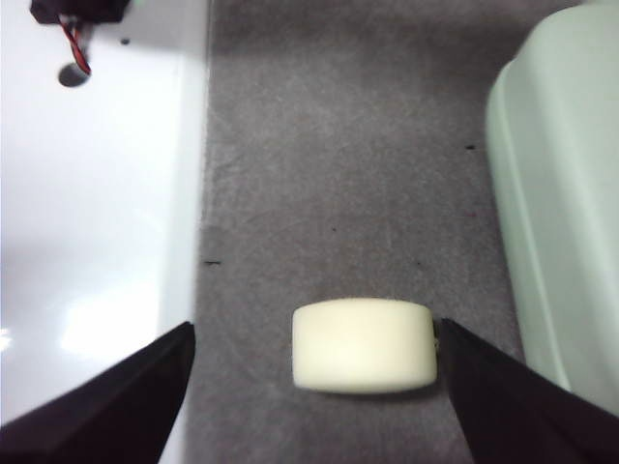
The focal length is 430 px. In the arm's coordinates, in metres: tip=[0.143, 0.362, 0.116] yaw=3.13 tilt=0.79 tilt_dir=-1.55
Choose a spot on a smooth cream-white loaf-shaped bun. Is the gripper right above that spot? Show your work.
Smooth cream-white loaf-shaped bun: pixel (363, 344)
Spot straight below the gripper: (322, 361)
Gap right in the image ≈ 0.016 m
Gap up in the image ≈ 0.006 m
Image right, in the arm's axes = (cos(yaw), sin(yaw)) = (cos(3.13), sin(3.13)) = (-1.000, 0.012)
Image up, in the arm's axes = (-sin(yaw), cos(yaw)) = (-0.012, -1.000)
Move = gap right × image right + gap up × image up = 0.016 × (-1.000, 0.012) + 0.006 × (-0.012, -1.000) = (-0.016, -0.006) m
Goal = tip + move = (0.143, 0.362) + (-0.016, -0.006) = (0.127, 0.356) m
Distance to move = √((-0.016)² + (-0.006)²) = 0.017 m
Lined up (within 0.02 m)? 0.017 < 0.02, so yes
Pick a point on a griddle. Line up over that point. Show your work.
Griddle: pixel (566, 193)
Spot straight below the gripper: (322, 361)
Gap right in the image ≈ 0.082 m
Gap up in the image ≈ 0.048 m
Image right, in the arm's axes = (cos(yaw), sin(yaw)) = (cos(3.13), sin(3.13)) = (-1.000, 0.012)
Image up, in the arm's axes = (-sin(yaw), cos(yaw)) = (-0.012, -1.000)
Move = gap right × image right + gap up × image up = 0.082 × (-1.000, 0.012) + 0.048 × (-0.012, -1.000) = (-0.083, -0.047) m
Goal = tip + move = (0.143, 0.362) + (-0.083, -0.047) = (0.060, 0.315) m
Distance to move = √((-0.083)² + (-0.047)²) = 0.095 m
Already lined up (within 0.02 m)? 0.095 ≥ 0.02, so no
